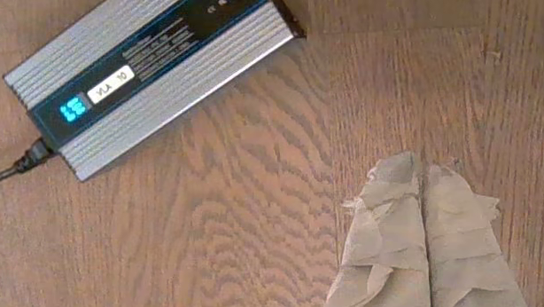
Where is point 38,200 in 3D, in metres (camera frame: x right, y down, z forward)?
(-0.209, 0.044, 0.559)

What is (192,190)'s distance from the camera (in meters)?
0.525

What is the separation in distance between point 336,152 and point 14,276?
33.4 cm

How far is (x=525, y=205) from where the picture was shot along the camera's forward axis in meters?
0.462

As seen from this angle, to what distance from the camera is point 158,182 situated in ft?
1.740

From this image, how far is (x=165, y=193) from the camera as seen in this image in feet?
1.742

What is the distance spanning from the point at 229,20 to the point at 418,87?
0.158 m

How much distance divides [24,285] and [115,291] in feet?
0.298

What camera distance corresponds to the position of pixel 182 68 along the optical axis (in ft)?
1.498

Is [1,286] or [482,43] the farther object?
[1,286]

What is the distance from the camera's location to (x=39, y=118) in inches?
19.22

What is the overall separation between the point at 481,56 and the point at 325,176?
0.536ft

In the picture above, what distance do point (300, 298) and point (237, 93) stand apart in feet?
0.631

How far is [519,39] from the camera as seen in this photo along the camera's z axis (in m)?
0.443

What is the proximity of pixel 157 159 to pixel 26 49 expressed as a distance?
14.3 cm

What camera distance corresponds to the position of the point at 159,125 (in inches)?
18.51

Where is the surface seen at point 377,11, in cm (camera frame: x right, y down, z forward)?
(8.7, -11.4, 46.4)

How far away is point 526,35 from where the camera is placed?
0.441 meters

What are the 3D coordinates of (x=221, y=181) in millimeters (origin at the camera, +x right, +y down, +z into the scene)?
(-42, 25, 518)
